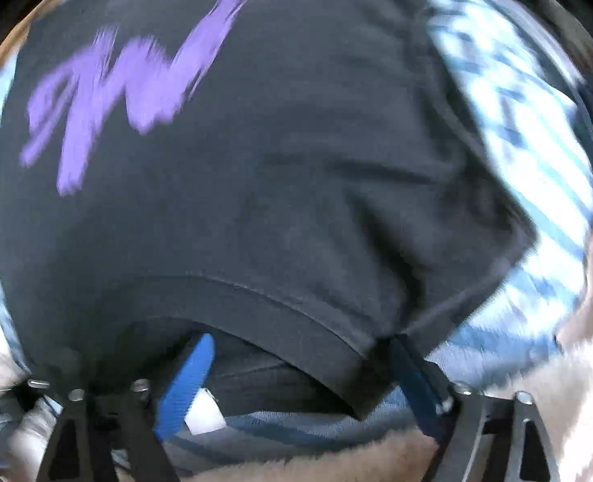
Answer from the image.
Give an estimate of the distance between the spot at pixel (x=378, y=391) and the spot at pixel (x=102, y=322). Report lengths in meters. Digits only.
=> 0.15
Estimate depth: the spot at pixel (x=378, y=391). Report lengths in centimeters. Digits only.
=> 10
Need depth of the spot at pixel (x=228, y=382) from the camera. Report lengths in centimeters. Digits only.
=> 10
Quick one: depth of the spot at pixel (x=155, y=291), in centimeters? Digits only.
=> 11
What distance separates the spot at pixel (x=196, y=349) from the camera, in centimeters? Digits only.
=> 9
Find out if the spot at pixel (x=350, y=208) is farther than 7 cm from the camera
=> yep
